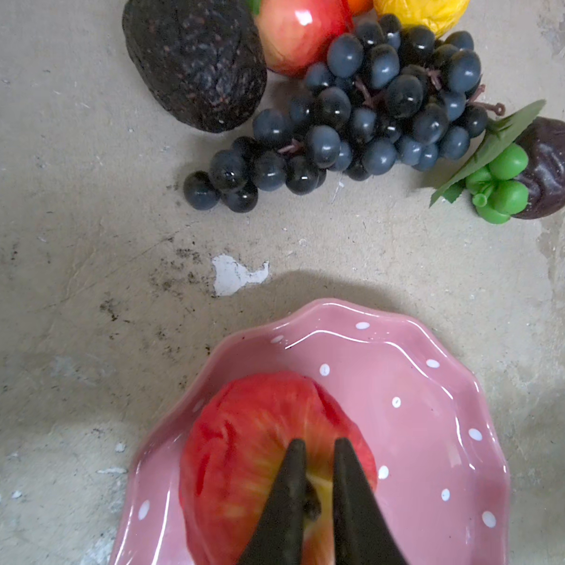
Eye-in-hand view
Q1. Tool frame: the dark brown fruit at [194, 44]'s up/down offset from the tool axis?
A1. 10.9 centimetres up

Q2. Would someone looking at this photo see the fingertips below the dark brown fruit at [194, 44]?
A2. yes

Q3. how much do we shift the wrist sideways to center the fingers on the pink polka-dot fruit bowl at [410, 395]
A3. 5.3 centimetres to the right

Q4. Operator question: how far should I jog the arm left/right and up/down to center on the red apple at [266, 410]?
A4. 1.7 centimetres to the left, then 0.8 centimetres up

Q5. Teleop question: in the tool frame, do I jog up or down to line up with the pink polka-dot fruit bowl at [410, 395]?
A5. down

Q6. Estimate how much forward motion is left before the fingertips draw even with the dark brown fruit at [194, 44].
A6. 9.0 centimetres

